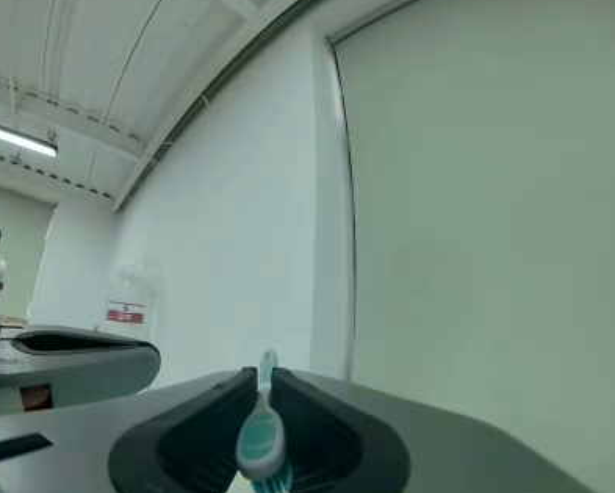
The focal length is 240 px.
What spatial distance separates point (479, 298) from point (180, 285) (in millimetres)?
1084

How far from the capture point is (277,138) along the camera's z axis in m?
0.81

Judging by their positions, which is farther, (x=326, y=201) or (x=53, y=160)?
(x=53, y=160)

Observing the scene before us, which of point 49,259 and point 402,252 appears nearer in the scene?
point 402,252

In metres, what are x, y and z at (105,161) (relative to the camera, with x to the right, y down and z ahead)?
(-2.658, -1.184, 2.369)

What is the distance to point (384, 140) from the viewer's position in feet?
2.42

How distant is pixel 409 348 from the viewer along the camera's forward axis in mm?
509

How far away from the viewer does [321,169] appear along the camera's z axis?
662 millimetres

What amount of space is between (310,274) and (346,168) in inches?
17.06

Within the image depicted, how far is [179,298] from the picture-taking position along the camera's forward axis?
0.95 metres

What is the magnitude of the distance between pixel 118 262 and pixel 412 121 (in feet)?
10.39

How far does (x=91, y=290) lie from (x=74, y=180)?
6.117ft

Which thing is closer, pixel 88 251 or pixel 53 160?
pixel 53 160

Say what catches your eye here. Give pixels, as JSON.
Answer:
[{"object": "toothbrush", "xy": [262, 448]}]

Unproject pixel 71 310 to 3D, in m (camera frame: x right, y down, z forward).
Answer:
(-3.540, 0.993, 2.431)

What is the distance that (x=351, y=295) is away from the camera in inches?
25.02

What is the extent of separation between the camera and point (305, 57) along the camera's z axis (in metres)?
0.89

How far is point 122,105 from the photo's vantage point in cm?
164.4
